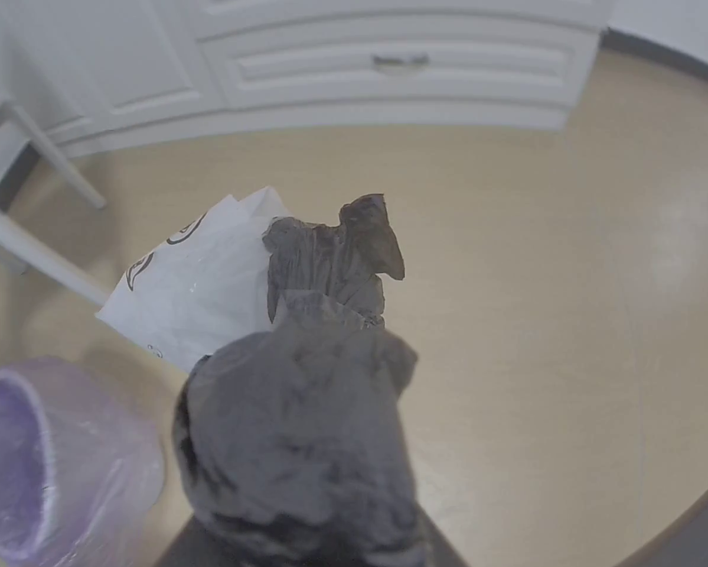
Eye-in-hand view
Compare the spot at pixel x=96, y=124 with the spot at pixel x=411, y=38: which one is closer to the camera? The spot at pixel x=411, y=38.
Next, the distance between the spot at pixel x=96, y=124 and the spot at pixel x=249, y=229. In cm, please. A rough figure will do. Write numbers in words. Ninety-five centimetres.
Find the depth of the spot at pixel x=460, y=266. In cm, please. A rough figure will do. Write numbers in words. Fifty-one centimetres.
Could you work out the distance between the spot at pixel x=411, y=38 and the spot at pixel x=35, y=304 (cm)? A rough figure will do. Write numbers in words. One hundred five centimetres.
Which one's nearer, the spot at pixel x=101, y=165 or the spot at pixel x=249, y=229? The spot at pixel x=249, y=229.
